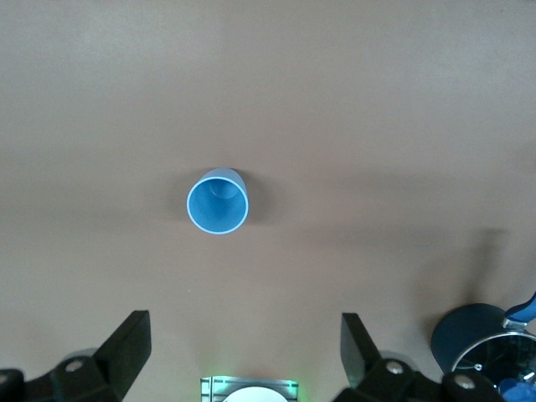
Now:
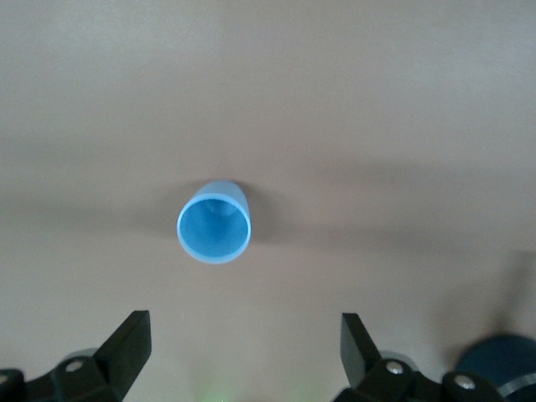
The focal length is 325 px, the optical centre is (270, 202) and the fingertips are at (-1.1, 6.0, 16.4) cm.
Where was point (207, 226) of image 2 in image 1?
[211, 205]
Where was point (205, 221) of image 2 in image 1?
[209, 201]
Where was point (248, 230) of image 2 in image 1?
[246, 206]
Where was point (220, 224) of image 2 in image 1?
[222, 205]
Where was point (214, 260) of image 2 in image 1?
[217, 232]
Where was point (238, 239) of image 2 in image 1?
[237, 216]
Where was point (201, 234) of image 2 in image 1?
[206, 212]
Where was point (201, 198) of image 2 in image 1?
[206, 179]
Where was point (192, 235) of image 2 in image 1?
[198, 211]
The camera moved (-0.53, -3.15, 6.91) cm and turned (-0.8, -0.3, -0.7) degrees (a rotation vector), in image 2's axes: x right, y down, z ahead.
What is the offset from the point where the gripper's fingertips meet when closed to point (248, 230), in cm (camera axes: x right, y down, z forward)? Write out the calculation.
In image 1: (246, 206)
Lens distortion: small
Corrected for the turn = (246, 206) rotated by (0.8, 0.3, 0.7) degrees = (248, 201)
Disparity in y = 201 - 230 = -29 px
Pixels from centre = 201 - 202 = -1 px
Depth = (focal length · move down - pixels from centre · move ahead) / disparity = (325 · (-3.15) - (-1) · 6.91) / (-29) = (-1023.75 - (-6.91)) / (-29) = -1016.84 / (-29) = 35.1 cm
Right of the camera = (x - centre x) · depth / focal length = (248 - 270) · 35.1 / 325 = -2.4 cm
Down from the camera = (y - centre y) · depth / focal length = (230 - 202) · 35.1 / 325 = 3.0 cm
From the fingertips = (right, down, depth) - fingertips = (-2.4, 3.0, 35.1) - (-1.1, 6.0, 16.4) = (-1.3, -3.0, 18.7) cm
Between the fingers? no
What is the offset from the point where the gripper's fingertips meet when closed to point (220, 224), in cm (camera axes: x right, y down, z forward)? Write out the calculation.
In image 1: (222, 205)
Lens distortion: small
Corrected for the turn = (222, 205) rotated by (0.8, 0.3, 0.7) degrees = (224, 200)
Disparity in y = 200 - 224 = -24 px
Pixels from centre = 200 - 202 = -2 px
Depth = (focal length · move down - pixels from centre · move ahead) / disparity = (325 · (-3.15) - (-2) · 6.91) / (-24) = (-1023.75 - (-13.82)) / (-24) = -1009.93 / (-24) = 42.1 cm
Right of the camera = (x - centre x) · depth / focal length = (220 - 270) · 42.1 / 325 = -6.5 cm
Down from the camera = (y - centre y) · depth / focal length = (224 - 202) · 42.1 / 325 = 2.8 cm
From the fingertips = (right, down, depth) - fingertips = (-6.5, 2.8, 42.1) - (-1.1, 6.0, 16.4) = (-5.4, -3.2, 25.7) cm
Between the fingers? no
